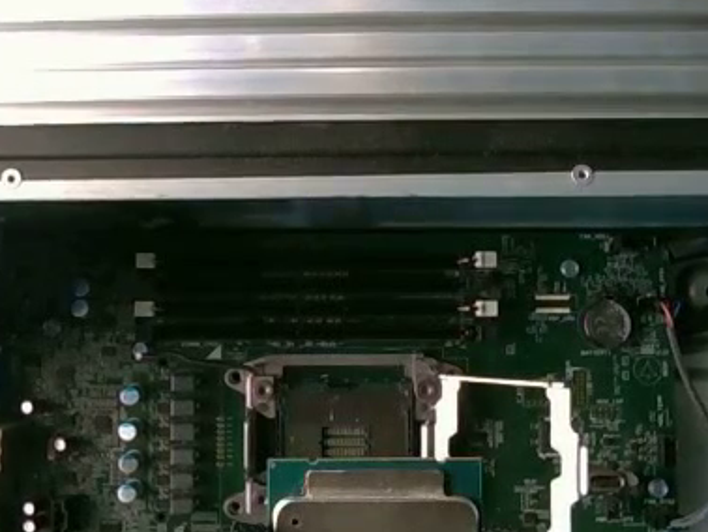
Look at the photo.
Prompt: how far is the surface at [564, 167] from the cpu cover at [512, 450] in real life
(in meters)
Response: 0.177 m.

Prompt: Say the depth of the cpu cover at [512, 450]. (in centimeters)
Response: 32.0 cm.

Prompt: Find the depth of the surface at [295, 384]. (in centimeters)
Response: 31.9 cm.

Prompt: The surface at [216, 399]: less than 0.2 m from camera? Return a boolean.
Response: False

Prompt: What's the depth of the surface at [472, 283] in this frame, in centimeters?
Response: 31.3 cm.

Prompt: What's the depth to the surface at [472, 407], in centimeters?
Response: 32.1 cm.

